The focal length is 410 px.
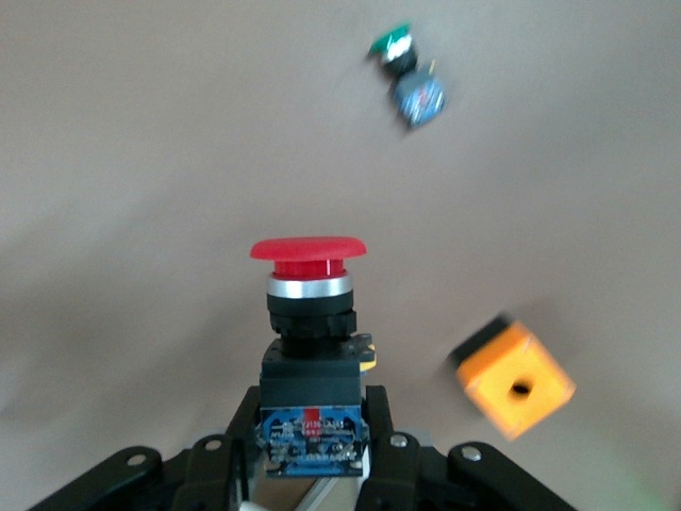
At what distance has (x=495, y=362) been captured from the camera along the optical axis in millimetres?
382

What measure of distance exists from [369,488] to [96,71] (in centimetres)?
42.0

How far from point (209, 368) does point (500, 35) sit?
0.435 meters

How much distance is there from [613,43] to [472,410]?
39.0 centimetres

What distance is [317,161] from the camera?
0.392m

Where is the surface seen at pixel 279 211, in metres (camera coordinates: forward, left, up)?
(0.403, 0.062, 0.045)

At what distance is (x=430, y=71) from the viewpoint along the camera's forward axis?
351 millimetres

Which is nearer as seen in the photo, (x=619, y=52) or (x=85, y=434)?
(x=619, y=52)

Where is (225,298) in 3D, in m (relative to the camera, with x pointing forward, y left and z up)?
(0.424, 0.121, -0.043)

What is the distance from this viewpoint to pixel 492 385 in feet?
1.262

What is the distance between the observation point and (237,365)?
17.40 inches

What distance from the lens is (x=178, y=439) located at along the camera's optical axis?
1.514 feet

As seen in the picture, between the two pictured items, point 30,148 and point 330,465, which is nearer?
point 330,465

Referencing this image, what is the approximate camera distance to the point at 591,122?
0.387m

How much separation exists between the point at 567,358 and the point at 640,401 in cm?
10.8

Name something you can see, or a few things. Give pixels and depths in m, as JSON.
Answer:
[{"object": "red button", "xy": [309, 309], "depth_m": 0.139}]

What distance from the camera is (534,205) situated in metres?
0.406

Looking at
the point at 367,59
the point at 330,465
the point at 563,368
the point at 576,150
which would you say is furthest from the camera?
the point at 563,368
